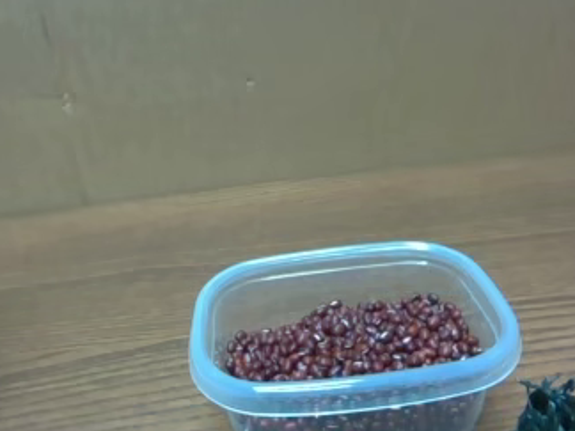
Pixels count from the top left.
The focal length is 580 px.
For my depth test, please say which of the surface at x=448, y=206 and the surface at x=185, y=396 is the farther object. The surface at x=448, y=206.
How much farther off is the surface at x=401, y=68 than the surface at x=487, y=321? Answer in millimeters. 306mm.
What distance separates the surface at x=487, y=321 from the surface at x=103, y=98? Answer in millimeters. 445mm.
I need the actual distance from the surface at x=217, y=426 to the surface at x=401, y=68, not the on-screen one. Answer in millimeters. 417mm.
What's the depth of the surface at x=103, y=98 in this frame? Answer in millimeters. 584mm.
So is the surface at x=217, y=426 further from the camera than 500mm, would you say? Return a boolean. False
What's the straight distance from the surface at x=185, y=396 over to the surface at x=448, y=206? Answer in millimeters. 310mm.
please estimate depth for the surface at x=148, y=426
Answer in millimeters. 333mm.
